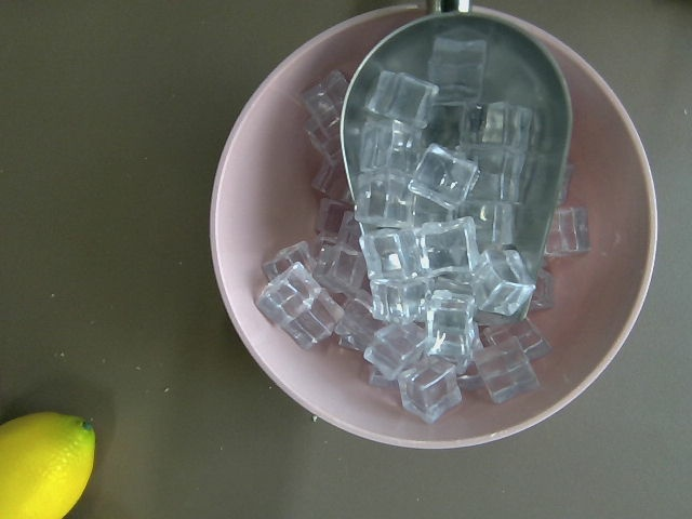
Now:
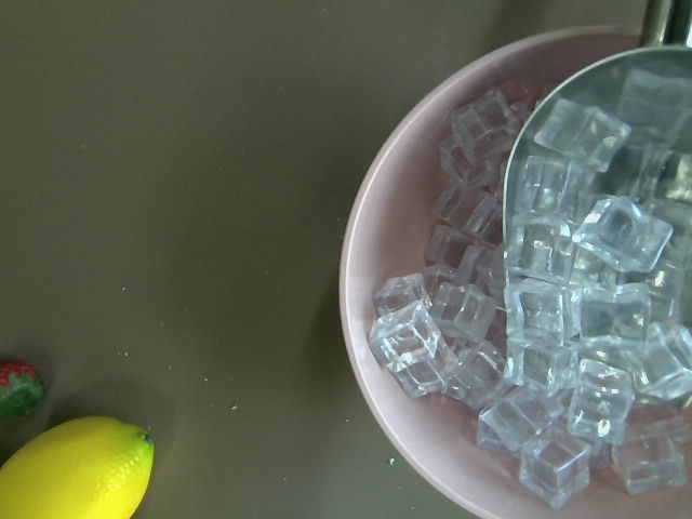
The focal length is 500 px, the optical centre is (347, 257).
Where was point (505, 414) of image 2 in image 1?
[381, 349]
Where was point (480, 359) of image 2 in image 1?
[357, 305]
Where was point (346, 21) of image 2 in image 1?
[224, 29]
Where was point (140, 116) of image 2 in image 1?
[49, 136]
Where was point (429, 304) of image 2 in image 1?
[314, 266]
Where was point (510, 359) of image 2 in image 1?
[375, 300]
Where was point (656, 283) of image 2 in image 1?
[481, 216]
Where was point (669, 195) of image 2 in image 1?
[484, 139]
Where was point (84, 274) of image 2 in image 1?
[15, 286]
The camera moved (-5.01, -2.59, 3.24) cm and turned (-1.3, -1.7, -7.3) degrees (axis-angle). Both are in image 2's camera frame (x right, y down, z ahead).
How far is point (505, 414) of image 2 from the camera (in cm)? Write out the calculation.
Same point in image 1: (381, 349)
Lens distortion: small
With the camera's turn undone = (381, 349) rotated by (1.3, 1.7, 7.3) degrees = (384, 342)
Shift in x = 384 - 505 = -121 px
Pixels from centre = 384 - 347 = 37 px
Depth = (focal length * move right - pixels from centre * move ahead) / shift = (500 * (-5.01) - 37 * 3.24) / (-121) = (-2505 - 119.88) / (-121) = -2624.88 / (-121) = 21.7 cm
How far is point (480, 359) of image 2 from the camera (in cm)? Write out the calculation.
Same point in image 1: (357, 305)
Lens distortion: small
With the camera's turn undone = (357, 305) rotated by (1.3, 1.7, 7.3) degrees = (366, 295)
Shift in x = 366 - 480 = -114 px
Pixels from centre = 366 - 347 = 19 px
Depth = (focal length * move right - pixels from centre * move ahead) / shift = (500 * (-5.01) - 19 * 3.24) / (-114) = (-2505 - 61.56) / (-114) = -2566.56 / (-114) = 22.5 cm
